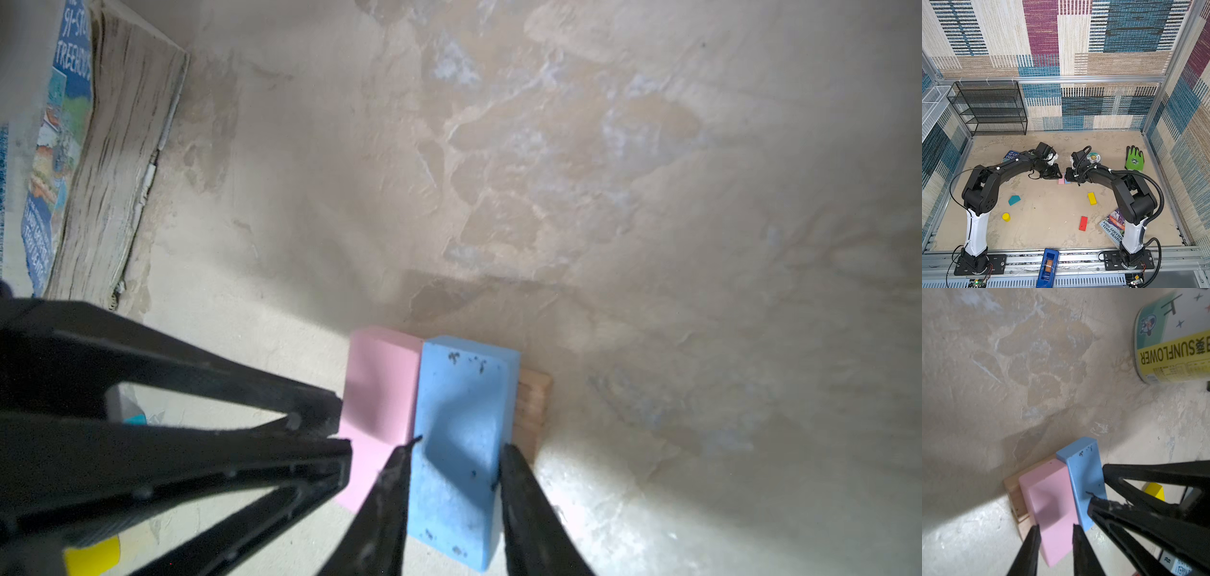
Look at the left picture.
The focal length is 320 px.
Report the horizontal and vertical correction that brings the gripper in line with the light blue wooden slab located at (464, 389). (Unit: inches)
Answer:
right: 0.1; up: 0.7
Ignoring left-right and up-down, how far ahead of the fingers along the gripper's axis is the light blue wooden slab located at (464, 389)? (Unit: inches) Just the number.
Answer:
0.5
